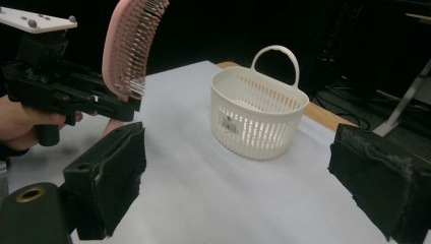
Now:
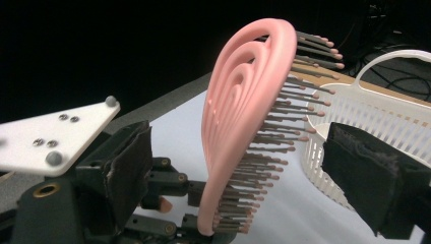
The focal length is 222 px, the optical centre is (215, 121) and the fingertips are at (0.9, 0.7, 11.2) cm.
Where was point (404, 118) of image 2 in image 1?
[276, 94]
